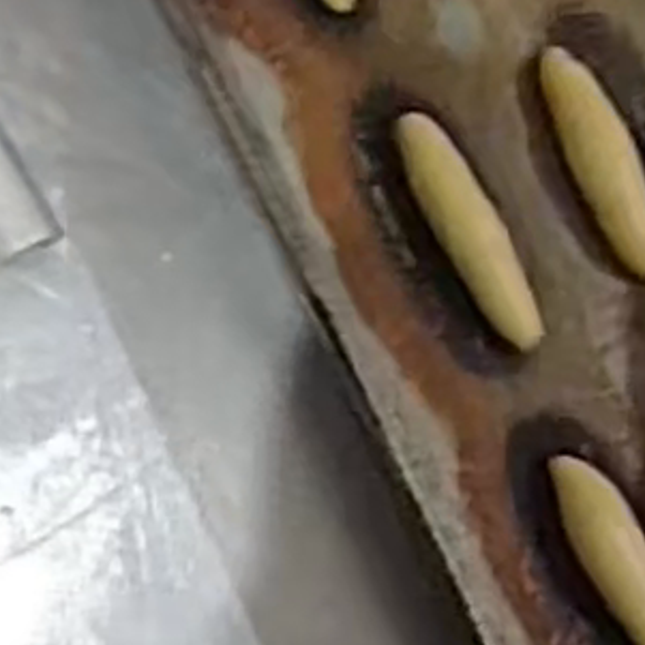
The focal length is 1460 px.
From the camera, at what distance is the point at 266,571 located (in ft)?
1.395

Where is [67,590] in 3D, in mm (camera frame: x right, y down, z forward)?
(-73, 77, 415)

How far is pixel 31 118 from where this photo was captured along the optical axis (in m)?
0.418

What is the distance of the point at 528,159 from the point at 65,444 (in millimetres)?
162

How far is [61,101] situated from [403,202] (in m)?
0.104

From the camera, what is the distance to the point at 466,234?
0.430 meters

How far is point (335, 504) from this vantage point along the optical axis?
1.410 feet

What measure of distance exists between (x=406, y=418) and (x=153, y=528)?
3.18 inches

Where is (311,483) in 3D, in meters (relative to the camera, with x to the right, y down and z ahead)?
(-0.003, 0.047, 0.429)

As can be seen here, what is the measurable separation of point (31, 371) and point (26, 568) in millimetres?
57

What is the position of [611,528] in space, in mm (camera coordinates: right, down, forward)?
(85, 61, 431)

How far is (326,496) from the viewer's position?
1.410 ft

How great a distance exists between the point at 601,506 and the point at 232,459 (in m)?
0.109

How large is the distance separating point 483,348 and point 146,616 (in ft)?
0.416

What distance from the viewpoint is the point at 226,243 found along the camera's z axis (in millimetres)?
431

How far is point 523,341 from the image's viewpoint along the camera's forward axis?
0.436m

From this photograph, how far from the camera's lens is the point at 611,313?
443 mm

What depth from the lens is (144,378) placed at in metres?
0.421
